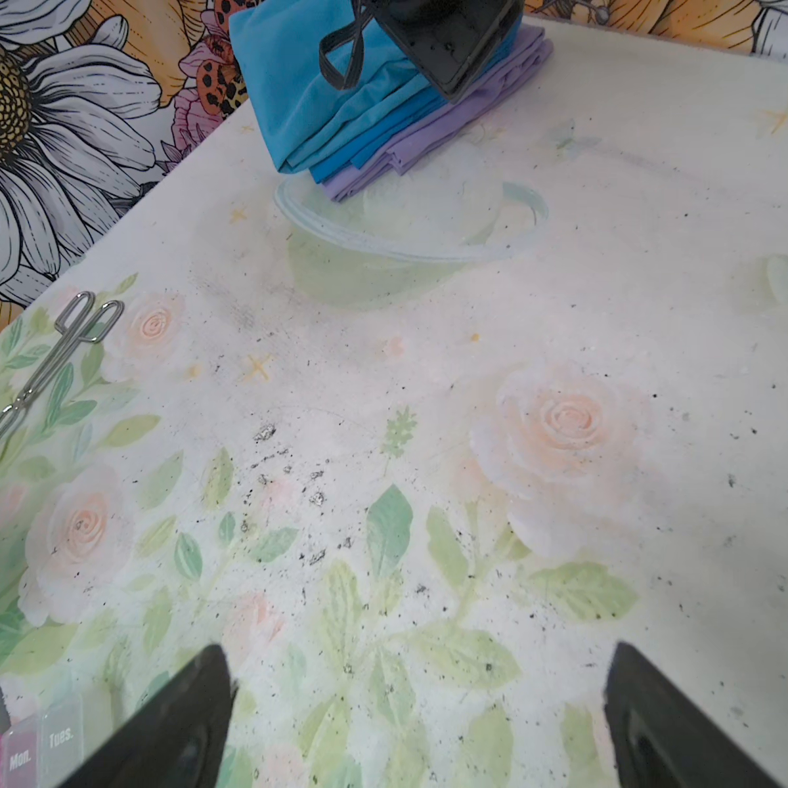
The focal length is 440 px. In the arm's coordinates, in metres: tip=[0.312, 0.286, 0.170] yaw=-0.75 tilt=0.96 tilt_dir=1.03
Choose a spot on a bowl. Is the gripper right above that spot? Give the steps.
Bowl: pixel (407, 225)
Spot straight below the gripper: (500, 656)
Gap right in the picture ≈ -0.051 m
Gap up in the picture ≈ 0.307 m
Picture right, in the arm's axes = (cos(yaw), sin(yaw)) = (cos(-0.75), sin(-0.75)) = (0.732, -0.682)
Picture up, in the arm's axes = (-sin(yaw), cos(yaw)) = (0.682, 0.732)
Move = gap right × picture right + gap up × picture up = -0.051 × (0.732, -0.682) + 0.307 × (0.682, 0.732) = (0.172, 0.260) m
Target = tip + move = (0.312, 0.286) + (0.172, 0.260) = (0.484, 0.546) m
Distance to move = √(0.172² + 0.260²) = 0.312 m
Lined up (within 0.02 m)? 0.312 ≥ 0.02, so no
